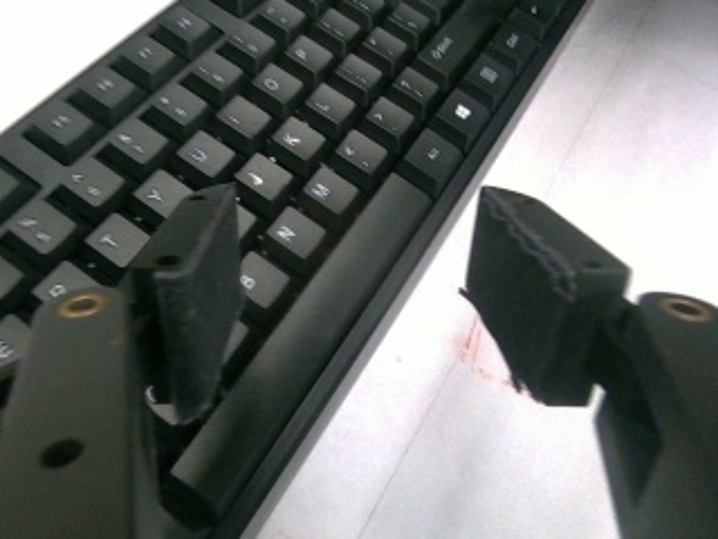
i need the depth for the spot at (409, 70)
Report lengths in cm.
Approximately 18.1 cm.

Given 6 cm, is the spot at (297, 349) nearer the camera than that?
no

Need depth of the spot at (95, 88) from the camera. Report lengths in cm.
Looks like 14.9 cm.

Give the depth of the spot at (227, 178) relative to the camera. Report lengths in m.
The camera is 0.151 m from the spot at (227, 178).

